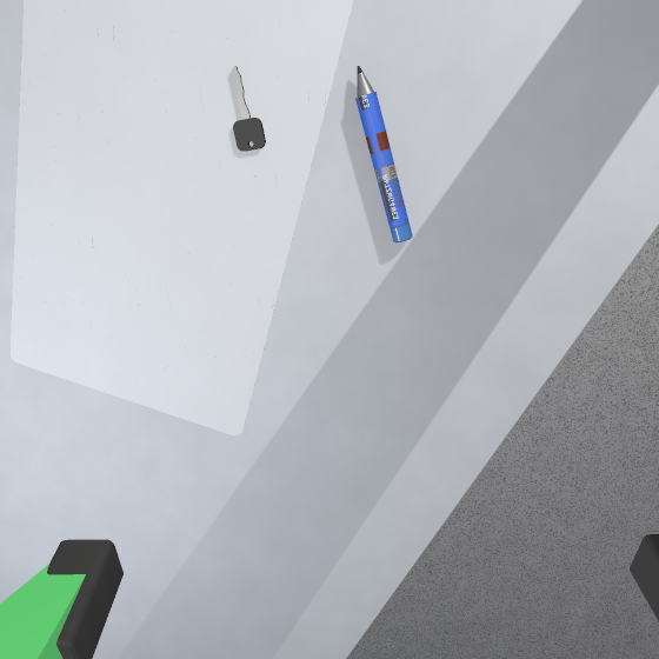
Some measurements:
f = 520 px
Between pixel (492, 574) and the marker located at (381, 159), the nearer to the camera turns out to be the marker located at (381, 159).
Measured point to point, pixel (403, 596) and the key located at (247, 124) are 166.8 centimetres apart.
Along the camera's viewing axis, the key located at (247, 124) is 36.3 centimetres out.
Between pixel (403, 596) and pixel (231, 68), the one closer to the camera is pixel (231, 68).
